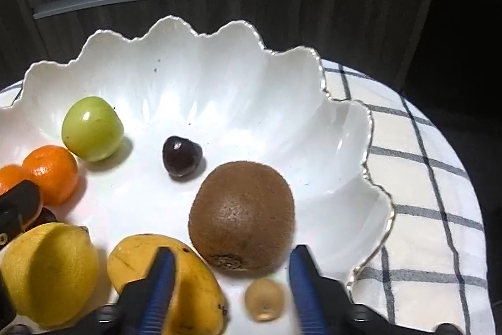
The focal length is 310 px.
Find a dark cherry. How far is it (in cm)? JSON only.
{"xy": [182, 155], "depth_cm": 21.0}
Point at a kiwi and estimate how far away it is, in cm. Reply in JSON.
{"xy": [242, 212], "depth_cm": 15.3}
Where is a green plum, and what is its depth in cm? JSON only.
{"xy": [92, 132], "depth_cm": 20.7}
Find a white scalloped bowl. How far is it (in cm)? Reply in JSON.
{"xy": [245, 100], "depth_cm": 24.2}
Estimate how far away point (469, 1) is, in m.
0.397
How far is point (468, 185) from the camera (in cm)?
21.9
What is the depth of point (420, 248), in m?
0.190
